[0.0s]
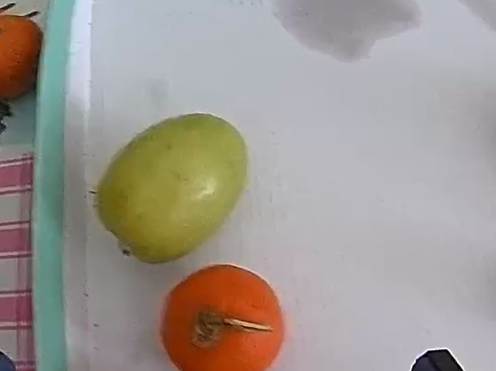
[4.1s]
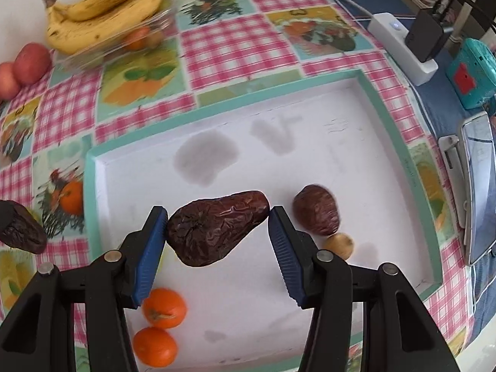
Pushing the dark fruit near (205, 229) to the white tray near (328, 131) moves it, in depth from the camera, farther
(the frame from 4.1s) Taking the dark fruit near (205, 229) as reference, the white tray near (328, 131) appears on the right side in the photo.
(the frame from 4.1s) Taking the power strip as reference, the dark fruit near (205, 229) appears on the left side in the photo.
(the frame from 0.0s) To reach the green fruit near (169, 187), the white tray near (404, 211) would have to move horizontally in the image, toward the left.
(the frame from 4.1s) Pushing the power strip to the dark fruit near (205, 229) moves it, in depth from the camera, closer
